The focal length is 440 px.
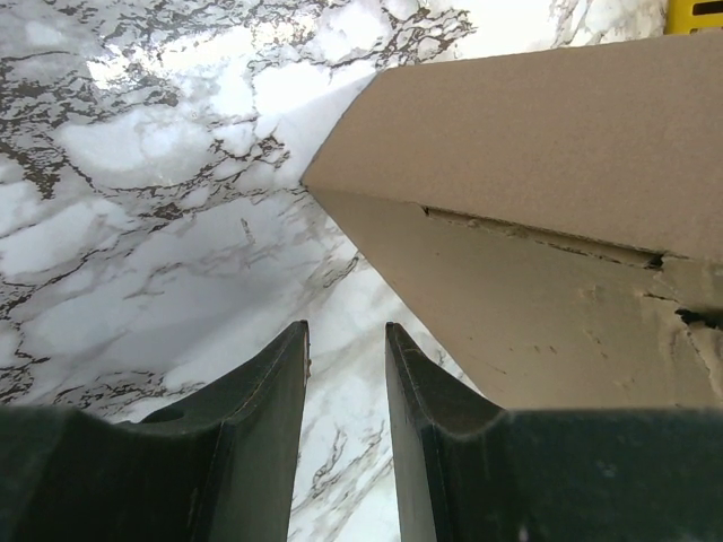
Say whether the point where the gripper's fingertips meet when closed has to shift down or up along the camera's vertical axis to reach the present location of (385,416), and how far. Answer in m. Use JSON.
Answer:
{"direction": "down", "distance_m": 0.057}

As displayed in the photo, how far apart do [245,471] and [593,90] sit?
11.1cm

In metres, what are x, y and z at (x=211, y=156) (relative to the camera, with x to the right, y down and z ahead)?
(-0.049, -0.039, 0.142)

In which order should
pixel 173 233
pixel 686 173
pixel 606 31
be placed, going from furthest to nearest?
pixel 606 31, pixel 173 233, pixel 686 173

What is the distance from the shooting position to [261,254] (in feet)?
0.53

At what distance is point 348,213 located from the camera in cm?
16.2

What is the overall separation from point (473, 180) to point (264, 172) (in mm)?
77

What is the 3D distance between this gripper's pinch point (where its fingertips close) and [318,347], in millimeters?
47

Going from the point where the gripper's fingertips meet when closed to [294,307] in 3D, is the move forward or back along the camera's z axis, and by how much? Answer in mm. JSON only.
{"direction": "forward", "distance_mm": 30}

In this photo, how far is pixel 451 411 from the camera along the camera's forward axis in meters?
0.08

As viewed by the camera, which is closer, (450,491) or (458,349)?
(450,491)

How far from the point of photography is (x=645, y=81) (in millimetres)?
97

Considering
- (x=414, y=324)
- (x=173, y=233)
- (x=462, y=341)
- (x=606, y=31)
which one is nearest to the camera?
(x=173, y=233)

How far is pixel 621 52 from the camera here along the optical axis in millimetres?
105

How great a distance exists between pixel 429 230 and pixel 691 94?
0.219 feet

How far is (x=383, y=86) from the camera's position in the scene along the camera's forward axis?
168 millimetres

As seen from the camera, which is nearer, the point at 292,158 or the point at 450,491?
the point at 450,491

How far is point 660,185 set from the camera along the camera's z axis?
0.08 meters

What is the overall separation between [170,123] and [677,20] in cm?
43.0

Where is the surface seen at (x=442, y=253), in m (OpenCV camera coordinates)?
(0.024, -0.007, 0.138)

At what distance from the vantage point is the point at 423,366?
0.10 metres

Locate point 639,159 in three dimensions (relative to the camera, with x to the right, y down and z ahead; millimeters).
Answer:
(55, -23, 88)

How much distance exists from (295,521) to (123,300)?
0.14 metres

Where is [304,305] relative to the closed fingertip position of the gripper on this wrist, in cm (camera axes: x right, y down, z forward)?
(-1.8, -0.7, 3.3)

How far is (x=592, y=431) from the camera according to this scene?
1.29 inches

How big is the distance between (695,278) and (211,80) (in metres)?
0.14
